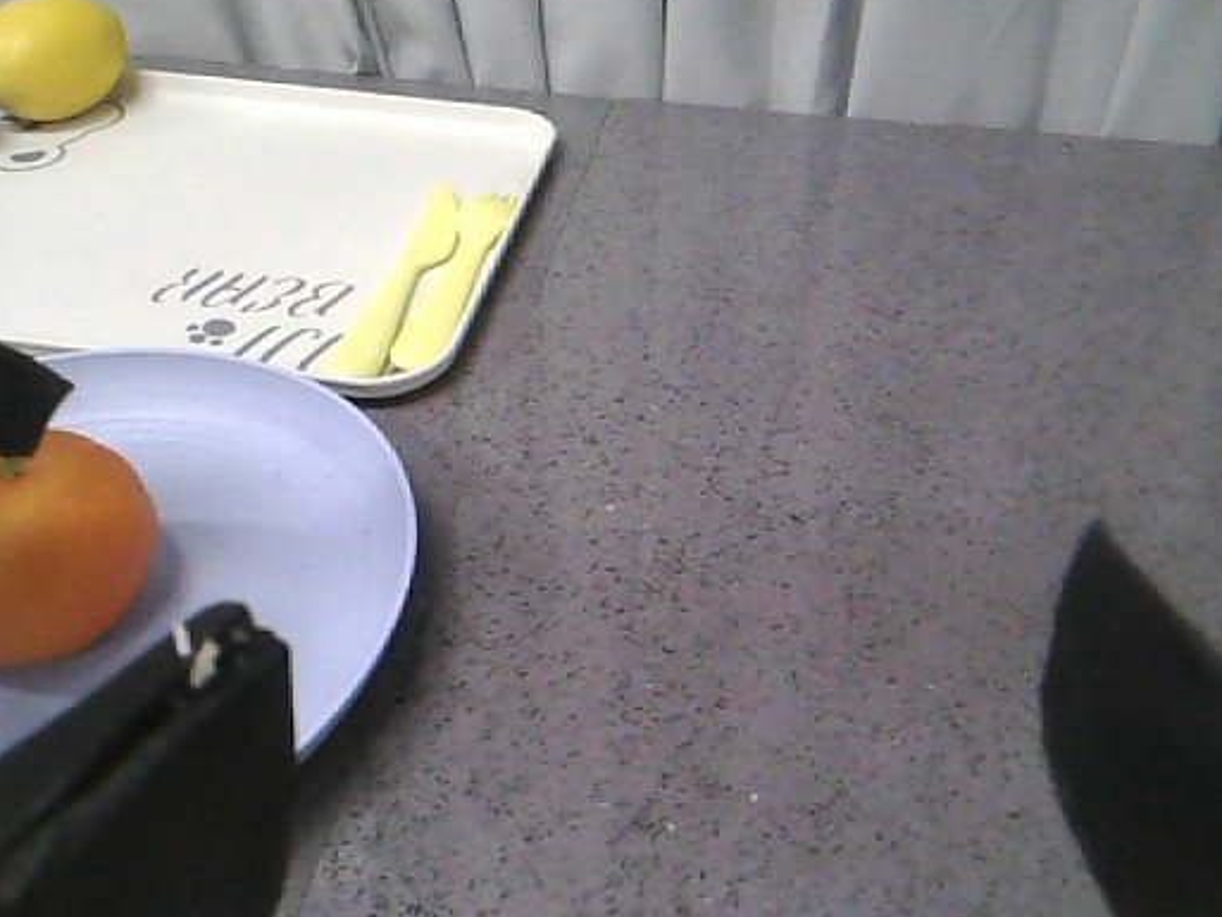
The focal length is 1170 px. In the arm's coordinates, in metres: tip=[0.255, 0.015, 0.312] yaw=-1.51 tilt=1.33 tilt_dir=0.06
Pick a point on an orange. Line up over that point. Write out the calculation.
Orange: at (15, 560)
Going straight down, the gripper lands: below the picture
Error right in the picture ≈ -0.177 m
Error up in the picture ≈ 0.160 m
Picture right, in the arm's axes = (cos(yaw), sin(yaw)) = (cos(-1.51), sin(-1.51)) = (0.061, -0.998)
Picture up, in the arm's axes = (-sin(yaw), cos(yaw)) = (0.998, 0.061)
Move = error right × picture right + error up × picture up = -0.177 × (0.061, -0.998) + 0.160 × (0.998, 0.061) = (0.149, 0.186) m
New position = tip + move = (0.255, 0.015) + (0.149, 0.186) = (0.404, 0.201) m
Length of the move = √(0.149² + 0.186²) = 0.238 m
Already lined up (within 0.02 m)? 0.238 ≥ 0.02, so no
